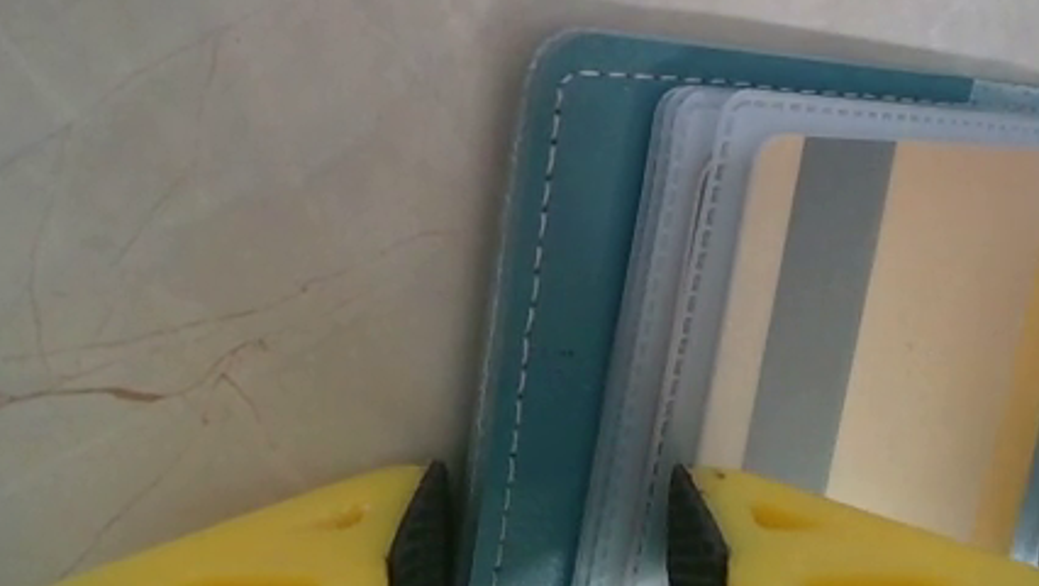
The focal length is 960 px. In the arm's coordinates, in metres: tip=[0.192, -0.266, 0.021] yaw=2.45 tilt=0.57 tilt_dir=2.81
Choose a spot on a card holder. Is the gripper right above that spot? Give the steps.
Card holder: at (520, 374)
Spot straight below the gripper: (560, 517)
Gap right in the picture ≈ -0.003 m
Gap up in the picture ≈ 0.017 m
Picture right, in the arm's axes = (cos(yaw), sin(yaw)) = (cos(2.45), sin(2.45)) = (-0.770, 0.638)
Picture up, in the arm's axes = (-sin(yaw), cos(yaw)) = (-0.638, -0.770)
Move = gap right × picture right + gap up × picture up = -0.003 × (-0.770, 0.638) + 0.017 × (-0.638, -0.770) = (-0.009, -0.015) m
Target = tip + move = (0.192, -0.266) + (-0.009, -0.015) = (0.183, -0.281) m
Length of the move = √((-0.009)² + (-0.015)²) = 0.017 m
Lined up (within 0.02 m)? 0.017 < 0.02, so yes
